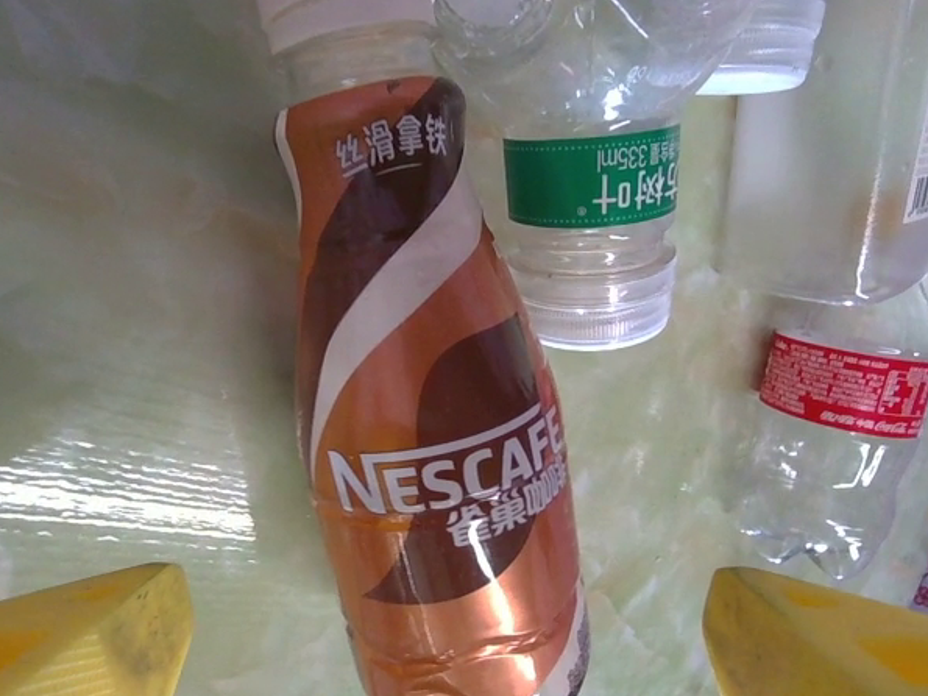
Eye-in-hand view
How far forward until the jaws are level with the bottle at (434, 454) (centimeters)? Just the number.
2
